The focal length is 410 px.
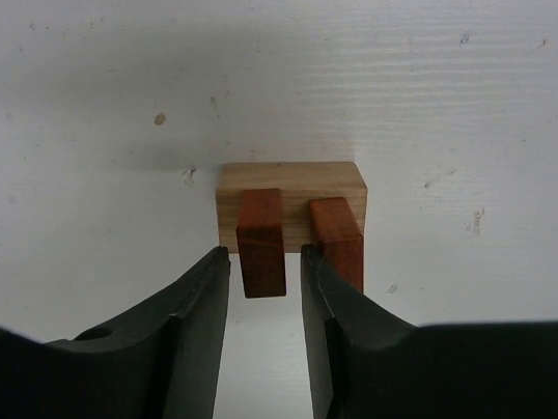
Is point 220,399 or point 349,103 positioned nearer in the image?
point 349,103

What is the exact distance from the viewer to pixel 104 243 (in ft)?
0.663

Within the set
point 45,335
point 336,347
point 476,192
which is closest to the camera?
point 336,347

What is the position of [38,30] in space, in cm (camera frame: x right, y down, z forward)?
(-9.4, -7.0, 15.7)

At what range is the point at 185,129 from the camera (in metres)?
0.177

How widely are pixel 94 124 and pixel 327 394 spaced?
6.01 inches

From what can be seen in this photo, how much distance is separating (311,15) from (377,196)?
8.5 centimetres

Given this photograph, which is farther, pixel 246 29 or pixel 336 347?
pixel 246 29

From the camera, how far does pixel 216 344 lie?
0.116m

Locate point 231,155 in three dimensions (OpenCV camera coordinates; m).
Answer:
(-0.021, -0.024, 0.182)

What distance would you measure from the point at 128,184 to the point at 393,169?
12.2 centimetres

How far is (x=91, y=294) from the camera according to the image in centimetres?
21.6

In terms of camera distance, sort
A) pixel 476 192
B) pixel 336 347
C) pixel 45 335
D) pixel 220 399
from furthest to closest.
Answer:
pixel 220 399 > pixel 45 335 > pixel 476 192 > pixel 336 347

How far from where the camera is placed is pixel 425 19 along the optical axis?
0.518 ft

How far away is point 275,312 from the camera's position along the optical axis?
0.224 metres

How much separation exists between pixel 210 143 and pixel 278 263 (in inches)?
2.72

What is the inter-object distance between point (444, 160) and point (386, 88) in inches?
1.72

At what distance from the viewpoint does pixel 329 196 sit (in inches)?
6.24

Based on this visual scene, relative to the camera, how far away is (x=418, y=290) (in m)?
0.218

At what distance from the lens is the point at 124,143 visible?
0.179 m

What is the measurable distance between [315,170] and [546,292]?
150 millimetres

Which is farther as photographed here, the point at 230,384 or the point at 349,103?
the point at 230,384

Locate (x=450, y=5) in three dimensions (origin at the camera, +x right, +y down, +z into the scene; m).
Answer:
(0.067, -0.079, 0.156)
